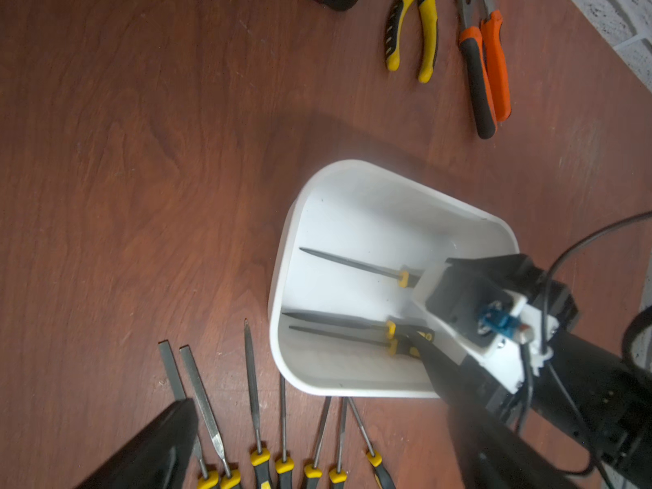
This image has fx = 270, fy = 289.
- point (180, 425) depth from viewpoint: 7.8 centimetres
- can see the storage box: true
